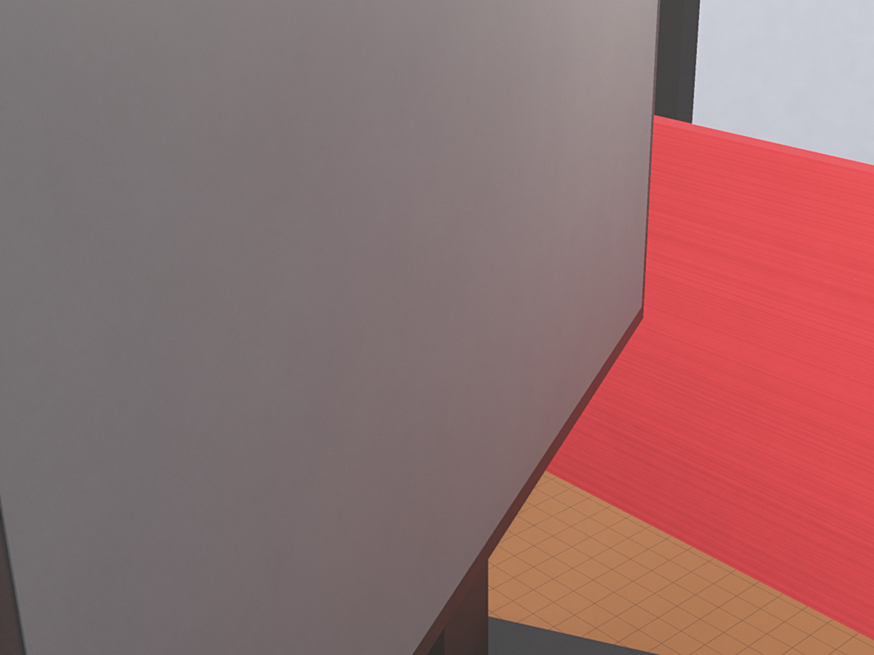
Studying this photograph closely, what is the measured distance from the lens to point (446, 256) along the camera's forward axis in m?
0.453

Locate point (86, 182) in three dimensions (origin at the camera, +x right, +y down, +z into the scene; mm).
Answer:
(-70, -29, 256)

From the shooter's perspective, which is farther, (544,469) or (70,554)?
(544,469)

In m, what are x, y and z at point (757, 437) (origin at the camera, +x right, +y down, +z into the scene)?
(0.292, 0.101, 1.173)

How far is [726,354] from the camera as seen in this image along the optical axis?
117.4 cm

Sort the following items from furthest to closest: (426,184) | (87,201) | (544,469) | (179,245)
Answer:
(544,469) > (426,184) > (179,245) > (87,201)

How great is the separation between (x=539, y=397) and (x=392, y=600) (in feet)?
0.555

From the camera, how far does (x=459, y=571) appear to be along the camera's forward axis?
0.515 meters

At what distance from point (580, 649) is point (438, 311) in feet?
0.954

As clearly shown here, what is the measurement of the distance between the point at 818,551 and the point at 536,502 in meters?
0.437

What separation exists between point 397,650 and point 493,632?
23.6cm

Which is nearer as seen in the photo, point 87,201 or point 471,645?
point 87,201

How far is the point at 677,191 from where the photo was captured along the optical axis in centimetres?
116.6

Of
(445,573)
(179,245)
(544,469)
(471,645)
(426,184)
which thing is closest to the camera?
(179,245)

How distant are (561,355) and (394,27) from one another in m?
0.267

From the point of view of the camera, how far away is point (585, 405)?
2.236ft

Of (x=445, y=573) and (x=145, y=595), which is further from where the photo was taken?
(x=445, y=573)

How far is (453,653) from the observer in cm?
55.6

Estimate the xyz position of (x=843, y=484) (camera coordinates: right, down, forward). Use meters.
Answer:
(0.352, 0.136, 1.113)

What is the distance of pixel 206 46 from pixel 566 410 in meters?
0.386

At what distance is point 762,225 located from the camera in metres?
1.104

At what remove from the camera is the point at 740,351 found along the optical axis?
116.1cm

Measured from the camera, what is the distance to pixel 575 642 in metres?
0.679
